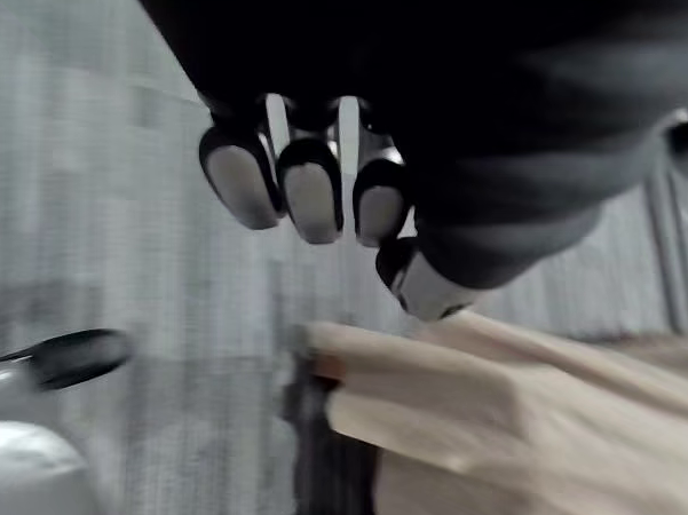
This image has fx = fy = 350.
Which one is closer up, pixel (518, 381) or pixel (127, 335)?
pixel (518, 381)
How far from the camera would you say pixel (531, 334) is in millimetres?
415 mm
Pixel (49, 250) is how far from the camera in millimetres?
500 mm
